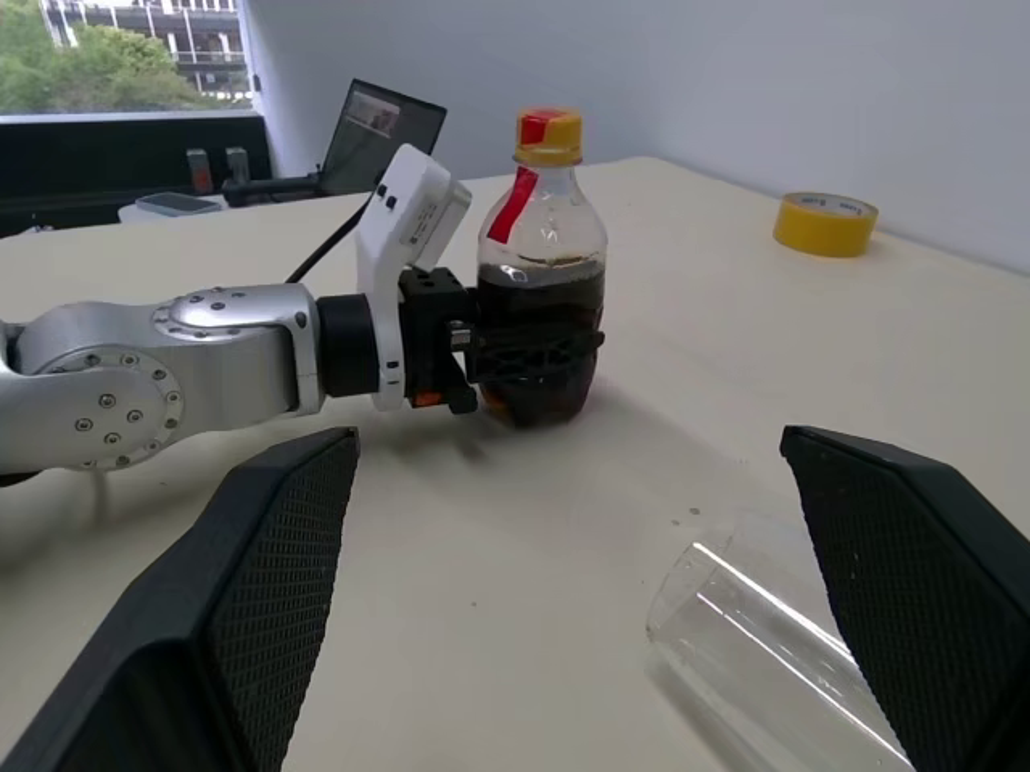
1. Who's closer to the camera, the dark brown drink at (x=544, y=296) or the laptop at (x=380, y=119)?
the dark brown drink
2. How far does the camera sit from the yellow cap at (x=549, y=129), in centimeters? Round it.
28 centimeters
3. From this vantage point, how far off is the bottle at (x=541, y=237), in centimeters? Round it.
30 centimeters
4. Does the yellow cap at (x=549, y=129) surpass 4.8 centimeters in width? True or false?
false
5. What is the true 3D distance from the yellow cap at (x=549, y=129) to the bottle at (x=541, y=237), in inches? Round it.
2 inches
